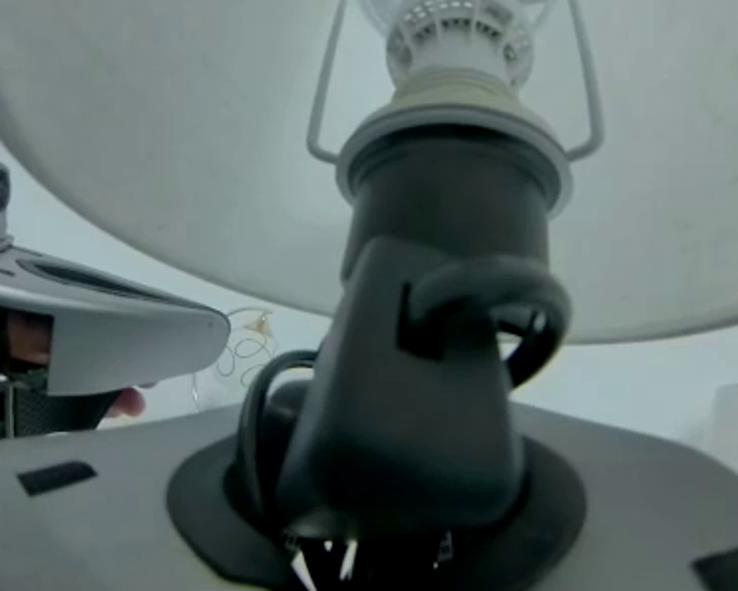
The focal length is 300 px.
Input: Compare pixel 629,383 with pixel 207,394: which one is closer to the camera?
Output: pixel 629,383
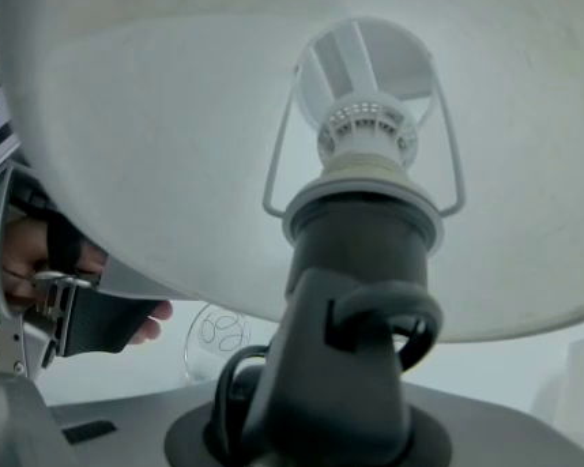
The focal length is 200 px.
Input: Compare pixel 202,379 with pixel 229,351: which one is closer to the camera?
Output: pixel 229,351
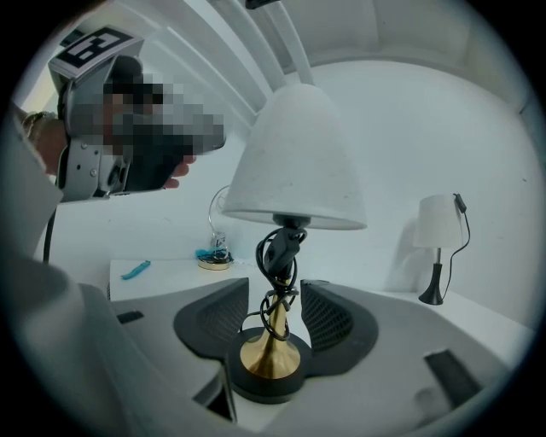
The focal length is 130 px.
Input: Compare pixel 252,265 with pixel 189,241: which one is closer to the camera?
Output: pixel 189,241
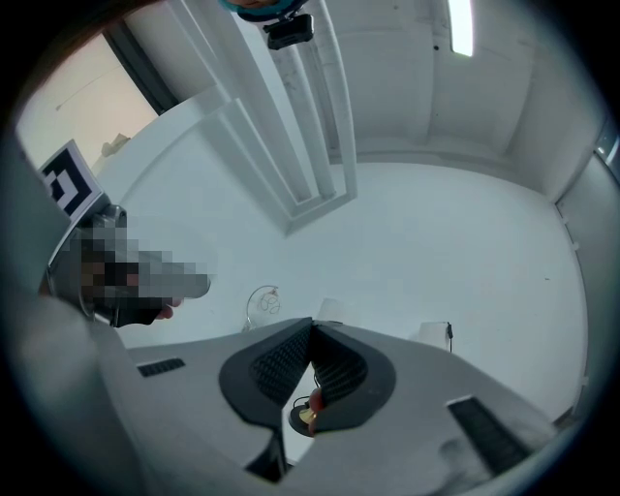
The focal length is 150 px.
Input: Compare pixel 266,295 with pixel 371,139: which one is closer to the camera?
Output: pixel 266,295
